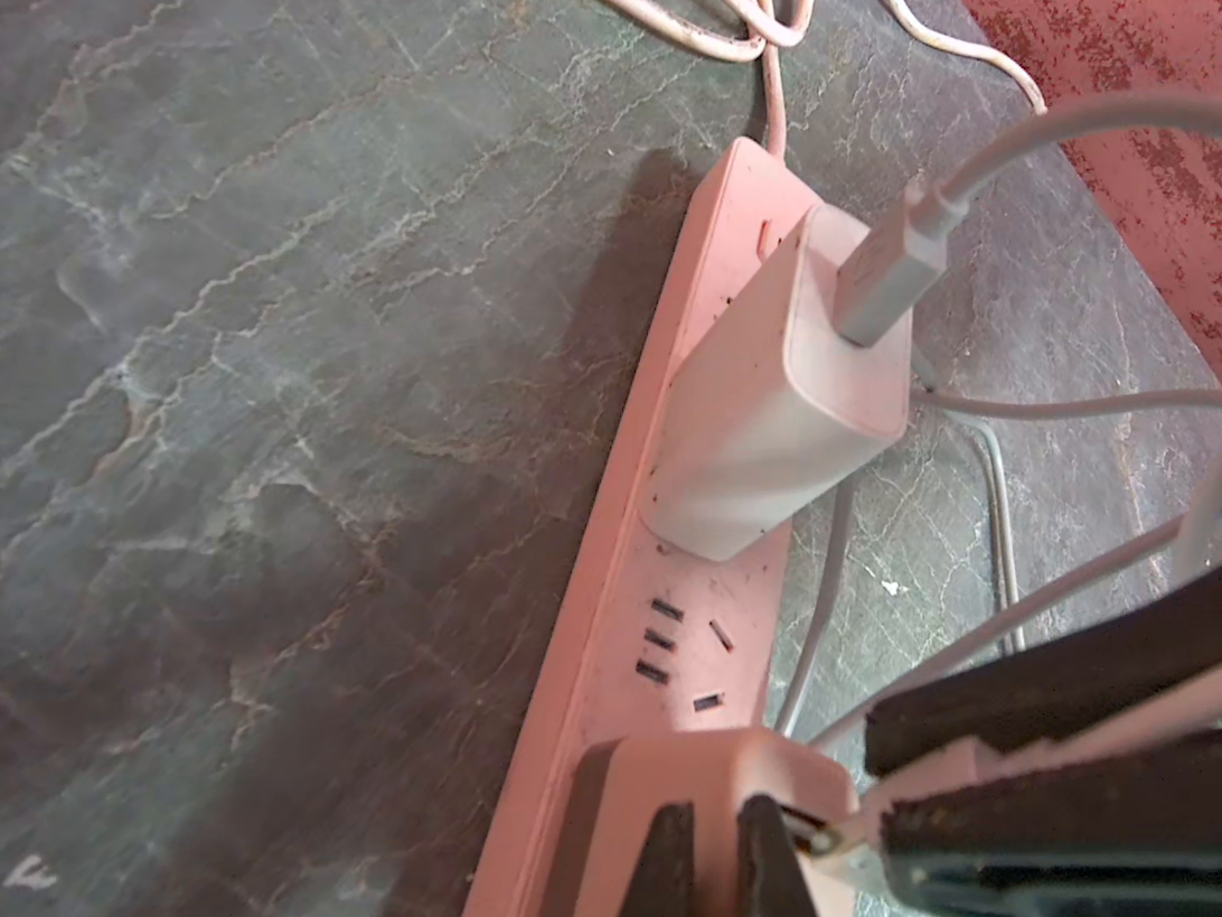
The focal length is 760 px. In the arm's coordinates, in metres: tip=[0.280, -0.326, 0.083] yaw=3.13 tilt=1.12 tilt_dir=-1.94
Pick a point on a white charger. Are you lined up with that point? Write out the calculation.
White charger: pixel (785, 409)
Spot straight below the gripper: (603, 848)
Offset right in the picture ≈ 0.008 m
Offset up in the picture ≈ 0.058 m
Picture right, in the arm's axes = (cos(yaw), sin(yaw)) = (cos(3.13), sin(3.13)) = (-1.000, 0.012)
Picture up, in the arm's axes = (-sin(yaw), cos(yaw)) = (-0.012, -1.000)
Move = offset right * picture right + offset up * picture up = 0.008 * (-1.000, 0.012) + 0.058 * (-0.012, -1.000) = (-0.009, -0.058) m
Goal = tip + move = (0.280, -0.326) + (-0.009, -0.058) = (0.271, -0.384) m
Length of the move = sqrt((-0.009)^2 + (-0.058)^2) = 0.059 m
Lined up (within 0.02 m)? 0.059 >= 0.02, so no
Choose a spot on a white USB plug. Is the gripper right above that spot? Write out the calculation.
White USB plug: pixel (937, 778)
Spot straight below the gripper: (603, 848)
Offset right in the picture ≈ 0.015 m
Offset up in the picture ≈ 0.005 m
Picture right, in the arm's axes = (cos(yaw), sin(yaw)) = (cos(3.13), sin(3.13)) = (-1.000, 0.012)
Picture up, in the arm's axes = (-sin(yaw), cos(yaw)) = (-0.012, -1.000)
Move = offset right * picture right + offset up * picture up = 0.015 * (-1.000, 0.012) + 0.005 * (-0.012, -1.000) = (-0.015, -0.005) m
Goal = tip + move = (0.280, -0.326) + (-0.015, -0.005) = (0.265, -0.331) m
Length of the move = sqrt((-0.015)^2 + (-0.005)^2) = 0.016 m
Lined up (within 0.02 m)? 0.016 < 0.02, so yes
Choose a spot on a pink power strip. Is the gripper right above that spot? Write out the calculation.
Pink power strip: pixel (673, 582)
Spot straight below the gripper: (603, 848)
Offset right in the picture ≈ 0.020 m
Offset up in the picture ≈ 0.047 m
Picture right, in the arm's axes = (cos(yaw), sin(yaw)) = (cos(3.13), sin(3.13)) = (-1.000, 0.012)
Picture up, in the arm's axes = (-sin(yaw), cos(yaw)) = (-0.012, -1.000)
Move = offset right * picture right + offset up * picture up = 0.020 * (-1.000, 0.012) + 0.047 * (-0.012, -1.000) = (-0.021, -0.047) m
Goal = tip + move = (0.280, -0.326) + (-0.021, -0.047) = (0.259, -0.373) m
Length of the move = sqrt((-0.021)^2 + (-0.047)^2) = 0.051 m
Lined up (within 0.02 m)? 0.051 >= 0.02, so no
